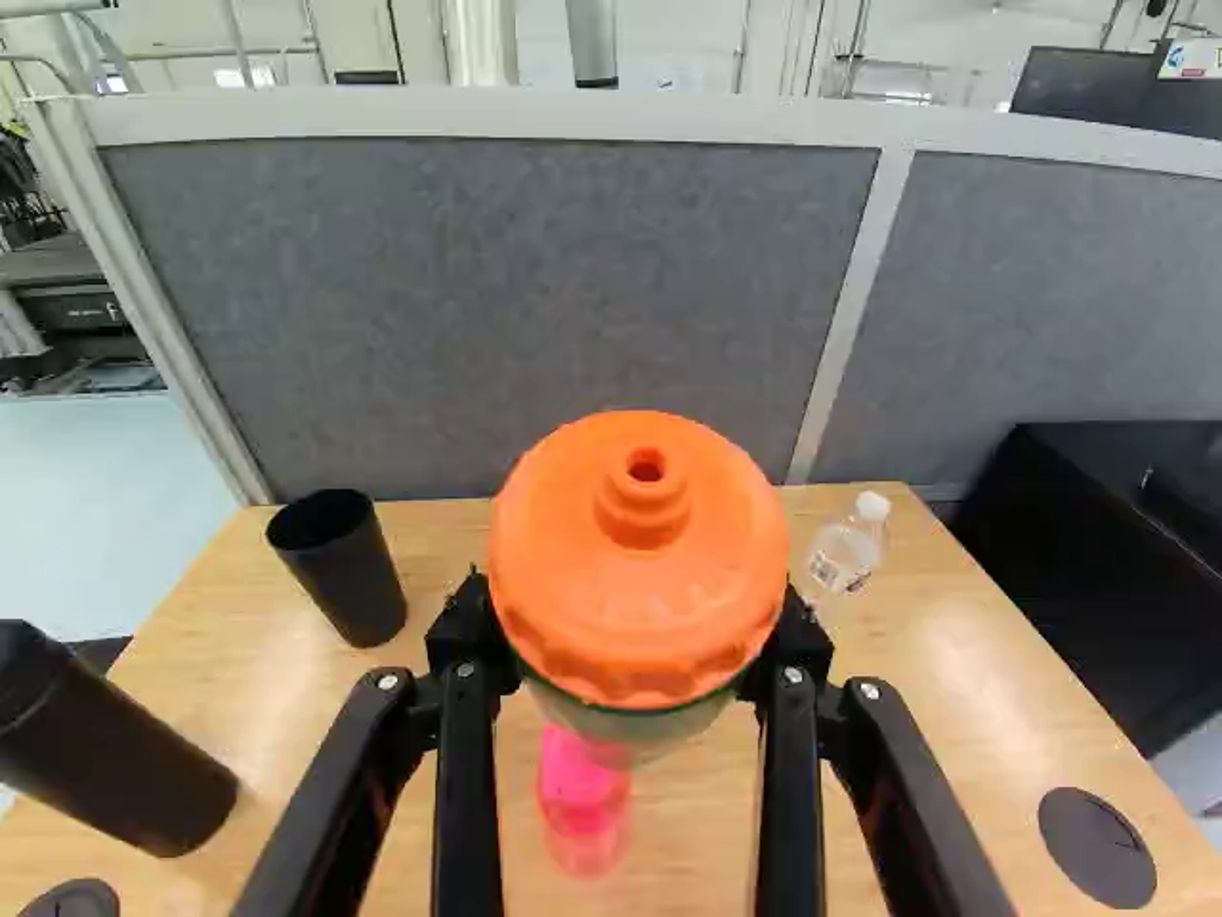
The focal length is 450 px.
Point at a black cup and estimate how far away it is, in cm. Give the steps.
Position in the image: (363, 606)
Edge pixels: (302, 499), (401, 626)
Span in pixels = √((401 − 302)² + (626 − 499)²) = 161 px
Actual span ≈ 17.1 cm
Depth = focal length × actual span / span in pixels = 450 × 17.1 / 161 = 47.8 cm
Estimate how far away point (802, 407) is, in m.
0.697
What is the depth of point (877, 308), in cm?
61.2
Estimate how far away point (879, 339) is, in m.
0.639
